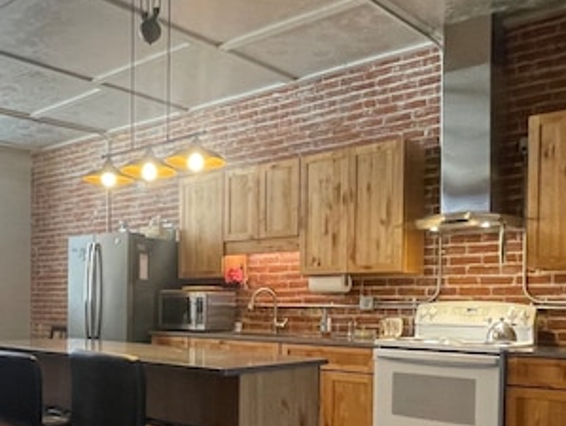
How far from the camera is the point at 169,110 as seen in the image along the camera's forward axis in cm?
605

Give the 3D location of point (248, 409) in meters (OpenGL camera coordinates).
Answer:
(-0.14, -0.84, -2.65)

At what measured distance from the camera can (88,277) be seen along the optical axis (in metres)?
5.93

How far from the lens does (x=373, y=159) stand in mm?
4828

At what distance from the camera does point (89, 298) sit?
5.88 metres

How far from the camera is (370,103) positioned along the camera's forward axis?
17.0ft

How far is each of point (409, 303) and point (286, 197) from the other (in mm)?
1268

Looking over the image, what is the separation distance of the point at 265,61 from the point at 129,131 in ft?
7.67

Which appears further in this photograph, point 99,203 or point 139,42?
point 99,203

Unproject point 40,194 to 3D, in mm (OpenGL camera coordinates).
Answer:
(-2986, 244, -7645)

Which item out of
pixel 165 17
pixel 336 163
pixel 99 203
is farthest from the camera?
pixel 99 203

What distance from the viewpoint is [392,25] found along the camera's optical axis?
4.56m

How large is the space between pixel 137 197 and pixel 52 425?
165 inches

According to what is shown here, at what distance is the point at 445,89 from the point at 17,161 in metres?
5.29

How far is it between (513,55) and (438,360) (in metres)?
2.06

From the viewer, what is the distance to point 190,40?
454cm

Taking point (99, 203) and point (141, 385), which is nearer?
point (141, 385)

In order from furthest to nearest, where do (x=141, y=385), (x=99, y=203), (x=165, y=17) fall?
(x=99, y=203)
(x=165, y=17)
(x=141, y=385)

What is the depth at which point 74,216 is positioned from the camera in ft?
23.7

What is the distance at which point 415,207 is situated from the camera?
4.80 m

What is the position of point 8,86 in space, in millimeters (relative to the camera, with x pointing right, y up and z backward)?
(-2313, 1067, -5302)

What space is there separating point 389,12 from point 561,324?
2200 millimetres

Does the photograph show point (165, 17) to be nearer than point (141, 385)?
No
